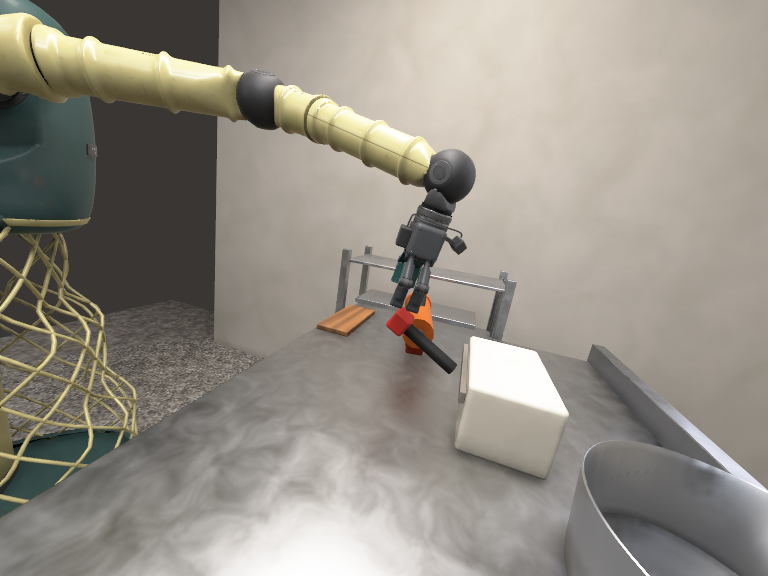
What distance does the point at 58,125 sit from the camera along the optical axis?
666mm

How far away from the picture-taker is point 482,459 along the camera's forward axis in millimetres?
460

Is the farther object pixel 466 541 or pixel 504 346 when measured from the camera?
pixel 504 346

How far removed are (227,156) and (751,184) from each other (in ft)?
9.42

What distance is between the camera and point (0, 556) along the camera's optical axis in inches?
10.28

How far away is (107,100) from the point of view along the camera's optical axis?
1.917 ft

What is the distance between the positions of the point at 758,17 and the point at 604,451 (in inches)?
78.83

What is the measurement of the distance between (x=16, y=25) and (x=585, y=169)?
1.90 meters

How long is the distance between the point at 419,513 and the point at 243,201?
2201 mm

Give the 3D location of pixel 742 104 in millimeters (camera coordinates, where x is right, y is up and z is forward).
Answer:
(1547, 792, 1259)

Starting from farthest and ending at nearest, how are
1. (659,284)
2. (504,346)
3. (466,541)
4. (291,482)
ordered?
(659,284)
(504,346)
(291,482)
(466,541)

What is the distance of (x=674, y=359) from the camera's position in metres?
1.50

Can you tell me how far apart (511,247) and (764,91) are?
1151mm

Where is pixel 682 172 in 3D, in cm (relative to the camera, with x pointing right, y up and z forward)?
(138.8, 53.7, 135.7)

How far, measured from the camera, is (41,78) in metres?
0.53

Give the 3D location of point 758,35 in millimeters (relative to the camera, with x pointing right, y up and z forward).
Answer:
(1551, 1046, 1209)

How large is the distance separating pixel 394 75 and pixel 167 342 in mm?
2477

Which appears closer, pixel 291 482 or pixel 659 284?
pixel 291 482

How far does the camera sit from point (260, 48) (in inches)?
72.34

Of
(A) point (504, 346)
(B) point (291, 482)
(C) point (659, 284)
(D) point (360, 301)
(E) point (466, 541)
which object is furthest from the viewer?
(C) point (659, 284)

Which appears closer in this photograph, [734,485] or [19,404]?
[734,485]

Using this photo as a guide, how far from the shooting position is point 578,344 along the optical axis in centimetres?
161.6

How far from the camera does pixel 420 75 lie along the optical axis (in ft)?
5.25
